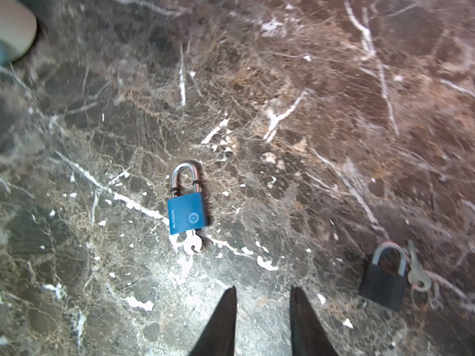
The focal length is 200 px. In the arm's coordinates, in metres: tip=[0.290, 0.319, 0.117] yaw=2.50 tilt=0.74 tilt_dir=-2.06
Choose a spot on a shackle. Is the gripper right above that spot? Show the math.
Shackle: at (387, 245)
Going straight down, the gripper lands at: (274, 269)
Gap right in the picture: about 0.104 m
Gap up in the picture: about 0.021 m
Picture right, in the arm's axes = (cos(yaw), sin(yaw)) = (cos(2.50), sin(2.50)) = (-0.801, 0.598)
Picture up, in the arm's axes = (-sin(yaw), cos(yaw)) = (-0.598, -0.801)
Move = gap right * picture right + gap up * picture up = 0.104 * (-0.801, 0.598) + 0.021 * (-0.598, -0.801) = (-0.096, 0.045) m
New position = tip + move = (0.290, 0.319) + (-0.096, 0.045) = (0.194, 0.364) m
Length of the move = sqrt((-0.096)^2 + 0.045^2) = 0.106 m
Lined up (within 0.02 m)? 0.106 >= 0.02, so no
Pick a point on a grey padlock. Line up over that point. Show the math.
Grey padlock: at (383, 284)
Going straight down, the gripper lands at: (274, 269)
Gap right in the picture: about 0.094 m
Gap up in the picture: about -0.010 m
Picture right, in the arm's axes = (cos(yaw), sin(yaw)) = (cos(2.50), sin(2.50)) = (-0.801, 0.598)
Picture up, in the arm's axes = (-sin(yaw), cos(yaw)) = (-0.598, -0.801)
Move = gap right * picture right + gap up * picture up = 0.094 * (-0.801, 0.598) + (-0.010) * (-0.598, -0.801) = (-0.069, 0.064) m
New position = tip + move = (0.290, 0.319) + (-0.069, 0.064) = (0.221, 0.383) m
Length of the move = sqrt((-0.069)^2 + 0.064^2) = 0.094 m
Lined up before the move (within 0.02 m)? 0.094 >= 0.02, so no
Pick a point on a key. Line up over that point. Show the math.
Key: at (419, 278)
Going straight down, the gripper lands at: (274, 269)
Gap right in the picture: about 0.129 m
Gap up in the picture: about -0.006 m
Picture right, in the arm's axes = (cos(yaw), sin(yaw)) = (cos(2.50), sin(2.50)) = (-0.801, 0.598)
Picture up, in the arm's axes = (-sin(yaw), cos(yaw)) = (-0.598, -0.801)
Move = gap right * picture right + gap up * picture up = 0.129 * (-0.801, 0.598) + (-0.006) * (-0.598, -0.801) = (-0.100, 0.082) m
New position = tip + move = (0.290, 0.319) + (-0.100, 0.082) = (0.190, 0.401) m
Length of the move = sqrt((-0.100)^2 + 0.082^2) = 0.129 m
Lined up before the move (within 0.02 m)? 0.129 >= 0.02, so no
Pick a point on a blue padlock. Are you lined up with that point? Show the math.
Blue padlock: at (187, 214)
Going straight down, the gripper lands at: (274, 269)
Gap right in the picture: about -0.085 m
Gap up in the picture: about 0.050 m
Picture right, in the arm's axes = (cos(yaw), sin(yaw)) = (cos(2.50), sin(2.50)) = (-0.801, 0.598)
Picture up, in the arm's axes = (-sin(yaw), cos(yaw)) = (-0.598, -0.801)
Move = gap right * picture right + gap up * picture up = -0.085 * (-0.801, 0.598) + 0.050 * (-0.598, -0.801) = (0.038, -0.091) m
New position = tip + move = (0.290, 0.319) + (0.038, -0.091) = (0.328, 0.228) m
Length of the move = sqrt(0.038^2 + (-0.091)^2) = 0.099 m
Lined up (within 0.02 m)? 0.099 >= 0.02, so no
